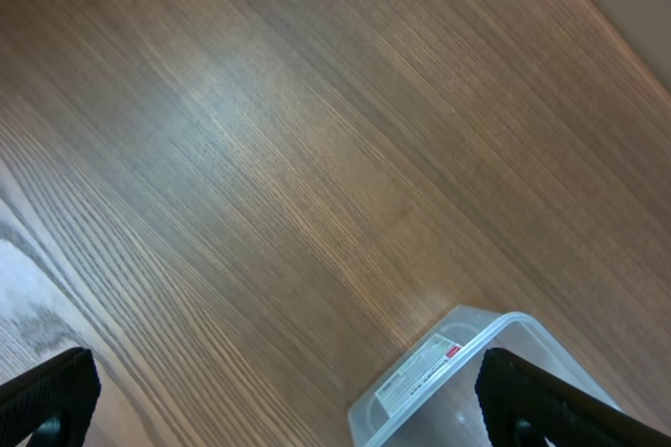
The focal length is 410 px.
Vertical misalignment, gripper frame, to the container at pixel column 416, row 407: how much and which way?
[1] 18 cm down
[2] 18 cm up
[1] 18 cm down
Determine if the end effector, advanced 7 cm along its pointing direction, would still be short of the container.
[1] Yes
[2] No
[1] Yes
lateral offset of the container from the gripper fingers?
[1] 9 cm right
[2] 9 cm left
[1] 9 cm right
